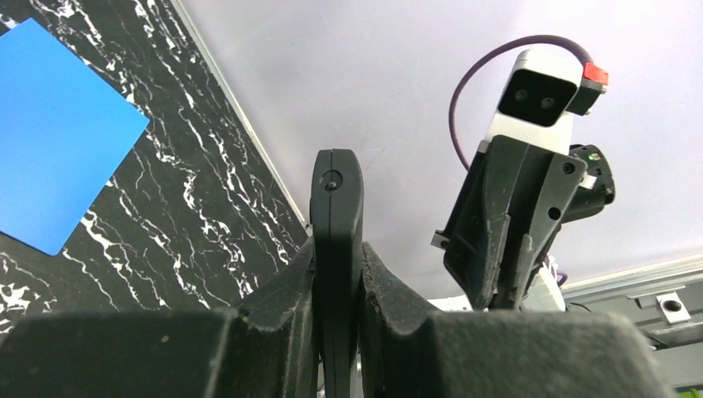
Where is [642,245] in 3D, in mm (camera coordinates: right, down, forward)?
(605, 86, 718)

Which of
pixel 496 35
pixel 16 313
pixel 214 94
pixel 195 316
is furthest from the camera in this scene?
pixel 214 94

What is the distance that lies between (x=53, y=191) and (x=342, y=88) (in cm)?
52.5

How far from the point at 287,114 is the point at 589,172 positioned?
0.619 meters

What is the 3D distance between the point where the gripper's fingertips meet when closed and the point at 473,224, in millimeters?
137

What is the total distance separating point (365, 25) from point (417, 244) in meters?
0.485

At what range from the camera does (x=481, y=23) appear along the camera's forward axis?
629 mm

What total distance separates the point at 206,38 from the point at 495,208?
760 millimetres

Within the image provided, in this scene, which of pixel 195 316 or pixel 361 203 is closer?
pixel 195 316

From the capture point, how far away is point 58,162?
386 millimetres

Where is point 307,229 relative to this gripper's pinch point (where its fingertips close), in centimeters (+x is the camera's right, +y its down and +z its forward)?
(-8.8, 4.6, 71.0)

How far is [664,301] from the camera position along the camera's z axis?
72.5 centimetres

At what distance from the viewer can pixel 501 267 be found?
0.747ft

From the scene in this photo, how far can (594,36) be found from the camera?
59.2cm

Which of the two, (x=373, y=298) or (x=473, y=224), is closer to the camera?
(x=373, y=298)

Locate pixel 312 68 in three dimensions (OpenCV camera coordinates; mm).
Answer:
(-66, -277, 738)

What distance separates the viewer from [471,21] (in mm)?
632

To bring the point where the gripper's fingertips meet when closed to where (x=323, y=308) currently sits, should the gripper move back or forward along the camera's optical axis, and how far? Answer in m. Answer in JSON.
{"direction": "back", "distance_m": 0.049}

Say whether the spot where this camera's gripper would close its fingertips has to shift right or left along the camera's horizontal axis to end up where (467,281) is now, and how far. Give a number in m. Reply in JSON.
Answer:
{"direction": "right", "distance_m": 0.080}

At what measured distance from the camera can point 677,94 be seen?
59.7 centimetres

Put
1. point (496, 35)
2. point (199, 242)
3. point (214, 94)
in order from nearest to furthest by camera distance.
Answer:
point (199, 242), point (496, 35), point (214, 94)

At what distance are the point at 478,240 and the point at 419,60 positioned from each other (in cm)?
53.7

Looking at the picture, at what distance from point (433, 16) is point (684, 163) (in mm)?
524

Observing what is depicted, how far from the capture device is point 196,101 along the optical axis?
0.636 m

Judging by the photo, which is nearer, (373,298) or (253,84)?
(373,298)

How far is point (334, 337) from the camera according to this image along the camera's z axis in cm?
10.8

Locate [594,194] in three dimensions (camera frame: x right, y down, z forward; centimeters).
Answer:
(21.6, -0.7, 30.7)
